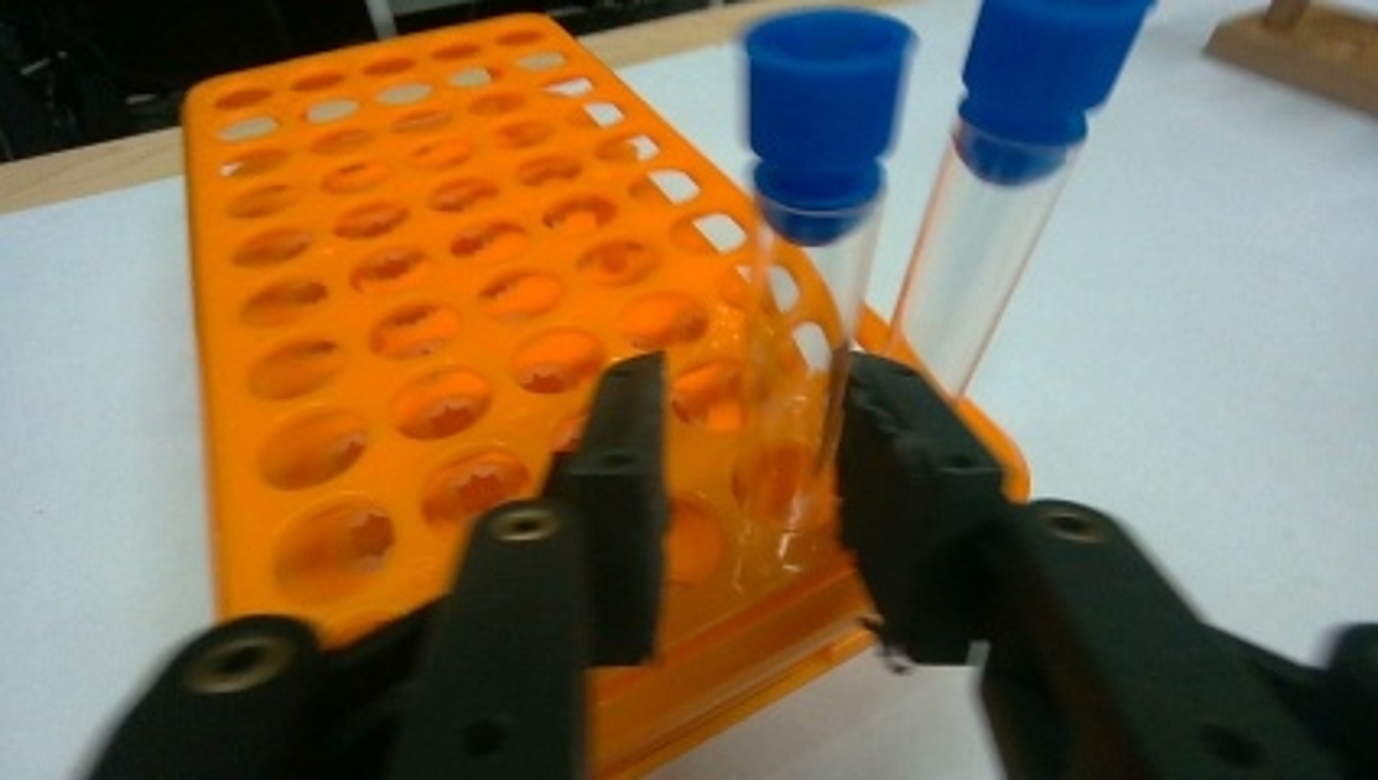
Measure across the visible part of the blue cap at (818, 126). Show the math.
Real size ≈ 1.3 cm
Opposite edges: (752, 126), (892, 126)
Apparent size = 892 − 752 = 140 px
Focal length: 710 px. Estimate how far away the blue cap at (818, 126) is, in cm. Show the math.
Depth = focal length × real size / apparent size = 710 × 1.3 / 140 = 6.6 cm
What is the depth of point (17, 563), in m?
0.162
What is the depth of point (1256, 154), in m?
0.276
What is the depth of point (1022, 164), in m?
0.079
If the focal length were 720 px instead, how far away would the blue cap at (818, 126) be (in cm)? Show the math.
Depth = focal length × real size / apparent size = 720 × 1.3 / 140 = 6.7 cm
